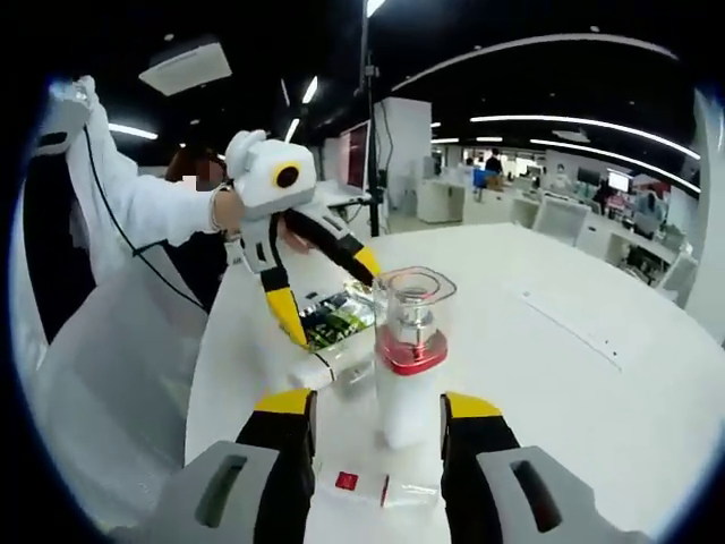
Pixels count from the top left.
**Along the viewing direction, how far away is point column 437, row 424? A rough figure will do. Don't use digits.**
Two hundred eight millimetres.

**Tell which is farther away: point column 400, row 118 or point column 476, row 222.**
Point column 400, row 118.

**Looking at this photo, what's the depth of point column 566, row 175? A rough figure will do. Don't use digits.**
Three thousand six hundred fifty-three millimetres.

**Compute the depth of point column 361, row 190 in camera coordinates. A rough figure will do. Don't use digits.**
Seven hundred twenty-five millimetres.

